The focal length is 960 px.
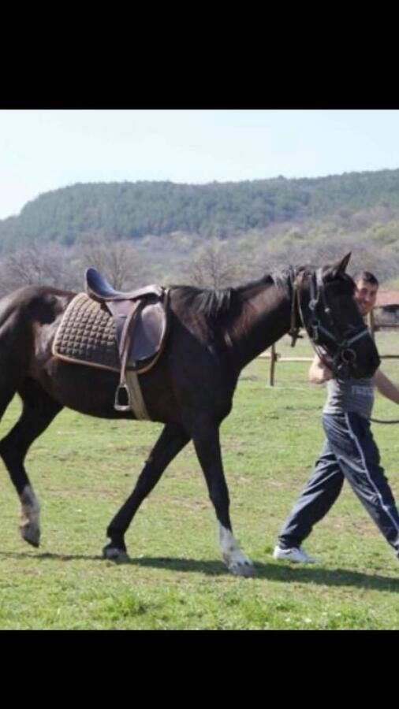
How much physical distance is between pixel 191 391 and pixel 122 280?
59.2 m

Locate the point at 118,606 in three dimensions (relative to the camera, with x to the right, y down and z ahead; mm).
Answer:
(-427, 1330, 5078)

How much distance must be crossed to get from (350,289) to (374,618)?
2156 millimetres

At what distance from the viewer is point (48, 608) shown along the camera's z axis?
16.9ft

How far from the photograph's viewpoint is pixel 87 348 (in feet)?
21.9

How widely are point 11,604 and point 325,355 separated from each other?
251 cm

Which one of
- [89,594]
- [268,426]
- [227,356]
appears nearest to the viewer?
[89,594]

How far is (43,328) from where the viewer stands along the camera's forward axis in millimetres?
6977

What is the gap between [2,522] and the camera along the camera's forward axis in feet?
26.8

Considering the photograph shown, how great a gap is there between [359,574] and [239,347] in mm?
1717

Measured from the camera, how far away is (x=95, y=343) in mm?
6668

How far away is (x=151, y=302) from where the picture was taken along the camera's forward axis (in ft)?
21.8

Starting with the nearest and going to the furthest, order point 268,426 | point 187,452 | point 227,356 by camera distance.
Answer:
point 227,356, point 187,452, point 268,426

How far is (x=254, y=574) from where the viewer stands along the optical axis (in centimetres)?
619

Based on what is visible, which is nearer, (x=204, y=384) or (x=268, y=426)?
(x=204, y=384)

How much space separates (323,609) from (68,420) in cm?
1170

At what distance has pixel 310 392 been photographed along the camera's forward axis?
2033 cm

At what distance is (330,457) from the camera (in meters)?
6.75

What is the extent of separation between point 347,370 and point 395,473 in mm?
5603

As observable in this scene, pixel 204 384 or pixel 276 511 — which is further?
pixel 276 511

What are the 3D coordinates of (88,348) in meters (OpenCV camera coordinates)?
(-0.77, -0.04, 6.68)

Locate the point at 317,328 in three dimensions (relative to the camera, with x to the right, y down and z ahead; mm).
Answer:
(760, -165, 6199)

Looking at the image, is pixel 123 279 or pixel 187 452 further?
pixel 123 279
